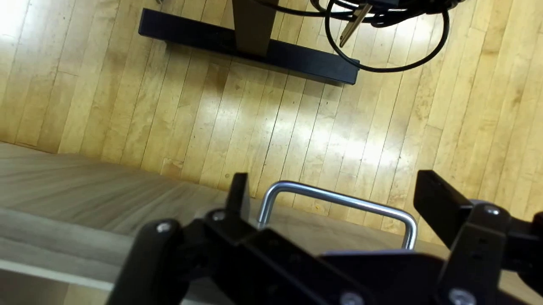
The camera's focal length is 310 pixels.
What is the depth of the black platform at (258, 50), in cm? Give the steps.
Real size: about 61.3 cm
Edges: (140, 21), (357, 75)
Size in the image = sqrt((357 - 140)^2 + (75 - 21)^2) = 224 px
Depth = focal length * real size / size in the image = 310 * 61.3 / 224 = 84.8 cm
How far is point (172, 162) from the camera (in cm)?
91.3
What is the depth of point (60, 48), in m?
0.880
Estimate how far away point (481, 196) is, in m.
1.004
